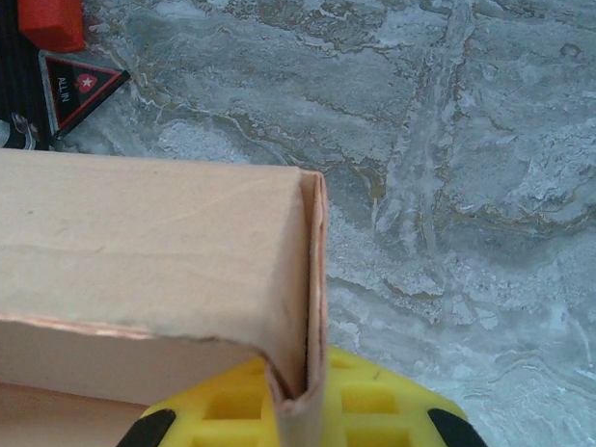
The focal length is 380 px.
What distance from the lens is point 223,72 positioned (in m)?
0.28

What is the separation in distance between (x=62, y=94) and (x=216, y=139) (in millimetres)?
118

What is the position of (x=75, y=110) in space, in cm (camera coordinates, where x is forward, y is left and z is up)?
(27.1, 16.1, 8.2)

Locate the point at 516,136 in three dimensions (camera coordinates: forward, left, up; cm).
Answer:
(26.9, -15.7, 6.3)

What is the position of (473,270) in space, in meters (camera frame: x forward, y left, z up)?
(0.255, -0.119, -0.032)

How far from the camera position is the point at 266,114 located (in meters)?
0.28

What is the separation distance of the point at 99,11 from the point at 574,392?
0.43m

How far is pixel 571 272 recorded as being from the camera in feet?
0.83

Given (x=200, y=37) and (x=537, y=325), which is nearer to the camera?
(x=537, y=325)

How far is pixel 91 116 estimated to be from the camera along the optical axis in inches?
10.94

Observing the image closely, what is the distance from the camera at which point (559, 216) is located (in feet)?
0.85

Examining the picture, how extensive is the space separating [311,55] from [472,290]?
0.20 m

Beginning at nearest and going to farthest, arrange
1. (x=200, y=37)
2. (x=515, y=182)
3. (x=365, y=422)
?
(x=365, y=422)
(x=515, y=182)
(x=200, y=37)

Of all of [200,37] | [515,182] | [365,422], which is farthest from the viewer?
[200,37]

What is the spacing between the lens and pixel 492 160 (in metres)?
0.27

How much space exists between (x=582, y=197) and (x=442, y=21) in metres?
0.16

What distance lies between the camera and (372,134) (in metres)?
0.27

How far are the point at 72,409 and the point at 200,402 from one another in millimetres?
103

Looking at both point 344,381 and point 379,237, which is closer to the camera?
point 344,381

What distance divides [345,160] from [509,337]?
16.2 centimetres

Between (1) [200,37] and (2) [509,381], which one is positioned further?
(1) [200,37]

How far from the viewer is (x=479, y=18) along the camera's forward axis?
0.28m

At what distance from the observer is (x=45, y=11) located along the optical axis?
259 millimetres
